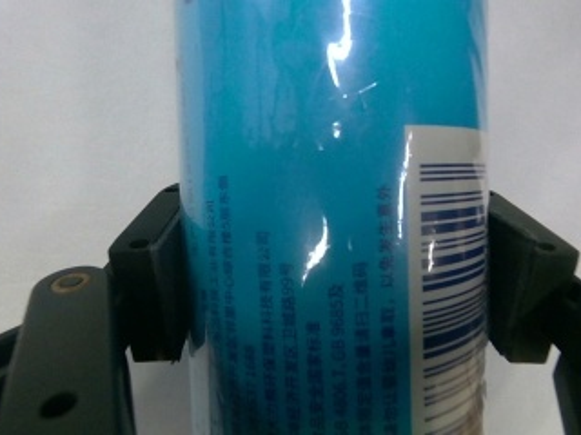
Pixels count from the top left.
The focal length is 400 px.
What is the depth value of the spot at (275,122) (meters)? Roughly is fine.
0.07
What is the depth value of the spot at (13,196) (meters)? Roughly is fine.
0.10
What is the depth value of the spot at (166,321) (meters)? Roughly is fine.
0.08
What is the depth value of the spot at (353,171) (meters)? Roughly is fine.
0.07
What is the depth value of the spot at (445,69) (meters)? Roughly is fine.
0.07
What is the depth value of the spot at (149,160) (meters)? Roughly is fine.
0.11
